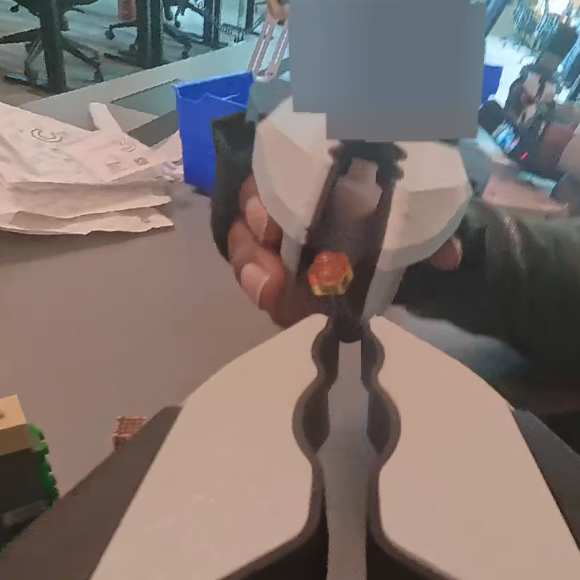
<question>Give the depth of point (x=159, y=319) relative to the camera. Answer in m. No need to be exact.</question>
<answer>about 0.41 meters</answer>
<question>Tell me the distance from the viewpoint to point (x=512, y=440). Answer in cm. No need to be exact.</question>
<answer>about 8 centimeters</answer>
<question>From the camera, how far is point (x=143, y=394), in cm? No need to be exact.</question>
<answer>about 34 centimeters</answer>
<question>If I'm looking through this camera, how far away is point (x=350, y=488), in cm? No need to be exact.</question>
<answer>about 29 centimeters</answer>
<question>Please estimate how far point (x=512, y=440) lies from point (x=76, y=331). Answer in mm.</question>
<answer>about 351 millimeters</answer>
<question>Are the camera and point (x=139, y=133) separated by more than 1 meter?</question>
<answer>no</answer>
